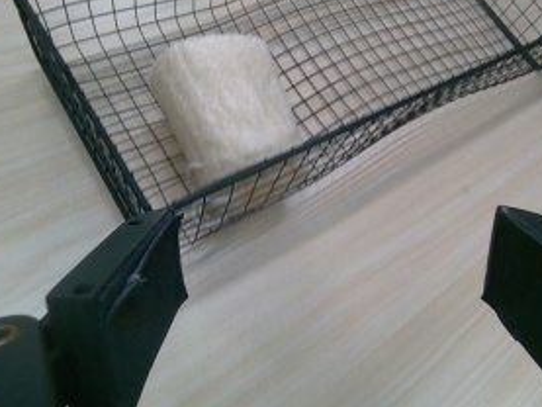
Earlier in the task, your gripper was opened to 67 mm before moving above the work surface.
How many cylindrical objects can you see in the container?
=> One
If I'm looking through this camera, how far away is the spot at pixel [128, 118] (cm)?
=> 25.2 cm
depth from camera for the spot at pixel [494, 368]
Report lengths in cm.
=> 24.6 cm
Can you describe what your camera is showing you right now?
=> A black wire mesh basket sits on a pale wood-grain surface, with a cream-coloured, fuzzy cylindrical object inside it. Dark gripper fingers show at the lower left and right edges of the view.
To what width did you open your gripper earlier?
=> 67 mm
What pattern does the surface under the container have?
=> Light wood grain
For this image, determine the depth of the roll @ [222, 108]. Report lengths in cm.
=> 19.9 cm
